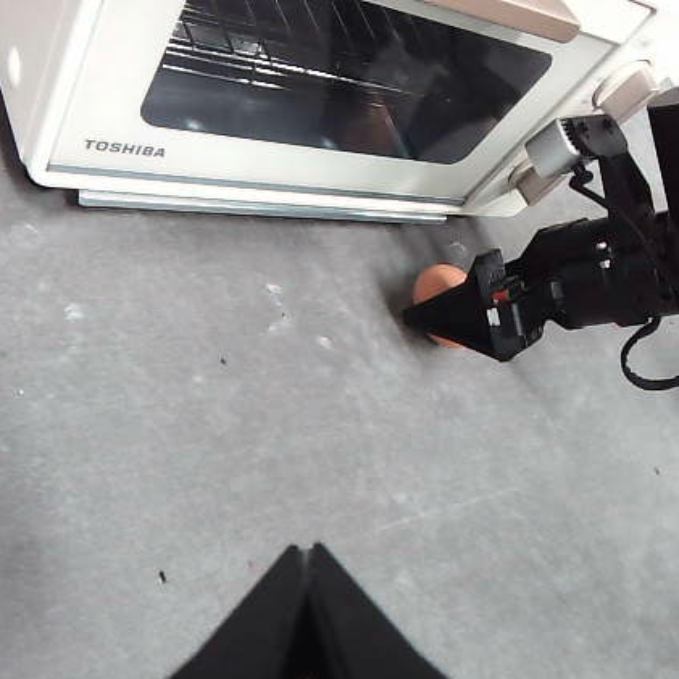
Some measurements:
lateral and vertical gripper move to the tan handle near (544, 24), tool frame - right by 106mm and up by 108mm
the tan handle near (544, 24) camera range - 333mm
